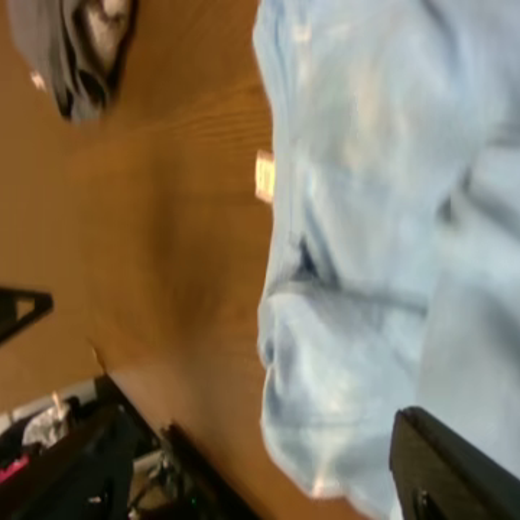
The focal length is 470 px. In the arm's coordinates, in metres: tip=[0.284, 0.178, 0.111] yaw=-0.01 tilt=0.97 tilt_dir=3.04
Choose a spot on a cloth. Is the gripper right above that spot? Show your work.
Cloth: at (494, 291)
Spot straight below the gripper: (513, 312)
Offset right in the image ≈ -0.008 m
Offset up in the image ≈ 0.004 m
Image right, in the arm's axes = (cos(yaw), sin(yaw)) = (cos(-0.01), sin(-0.01)) = (1.000, -0.010)
Image up, in the arm's axes = (-sin(yaw), cos(yaw)) = (0.010, 1.000)
Move = offset right × image right + offset up × image up = -0.008 × (1.000, -0.010) + 0.004 × (0.010, 1.000) = (-0.008, 0.004) m
New position = tip + move = (0.284, 0.178) + (-0.008, 0.004) = (0.276, 0.182) m
Length of the move = √((-0.008)² + 0.004²) = 0.009 m
Lined up (within 0.02 m)? 0.009 < 0.02, so yes
